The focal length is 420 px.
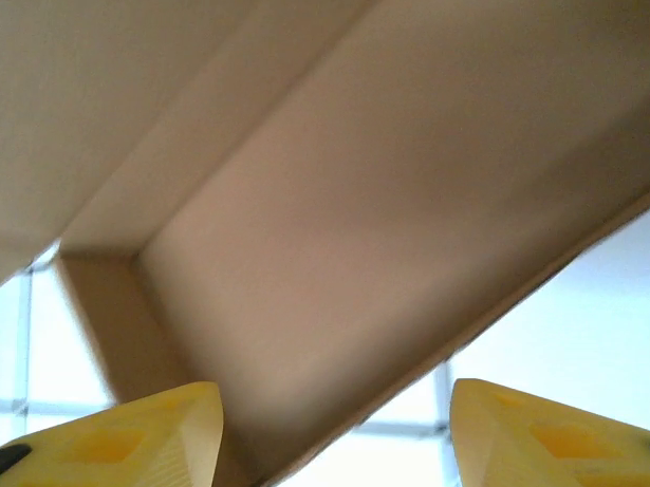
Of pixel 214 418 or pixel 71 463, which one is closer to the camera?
pixel 71 463

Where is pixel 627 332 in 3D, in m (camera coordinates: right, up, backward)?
(0.117, -0.034, -0.159)

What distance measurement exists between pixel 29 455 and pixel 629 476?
0.087 meters

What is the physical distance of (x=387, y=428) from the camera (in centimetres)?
19.1

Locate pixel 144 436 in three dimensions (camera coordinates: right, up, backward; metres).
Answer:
(-0.030, -0.032, -0.068)

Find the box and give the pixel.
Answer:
(338, 203)

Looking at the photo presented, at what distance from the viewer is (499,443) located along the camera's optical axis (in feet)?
0.220

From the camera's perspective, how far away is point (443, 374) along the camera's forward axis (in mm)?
184

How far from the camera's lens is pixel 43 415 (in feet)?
0.934

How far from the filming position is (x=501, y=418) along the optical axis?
0.070m

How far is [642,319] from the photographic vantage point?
0.157 metres

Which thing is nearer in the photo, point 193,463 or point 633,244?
point 193,463

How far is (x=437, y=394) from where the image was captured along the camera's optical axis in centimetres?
18.4

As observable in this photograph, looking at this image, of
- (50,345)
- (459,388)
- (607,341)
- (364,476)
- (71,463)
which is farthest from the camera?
(50,345)

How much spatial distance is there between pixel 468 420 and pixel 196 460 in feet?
0.175

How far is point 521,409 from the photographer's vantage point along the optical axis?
73 millimetres

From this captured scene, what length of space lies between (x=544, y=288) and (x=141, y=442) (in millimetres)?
162

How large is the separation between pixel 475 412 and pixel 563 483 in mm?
25
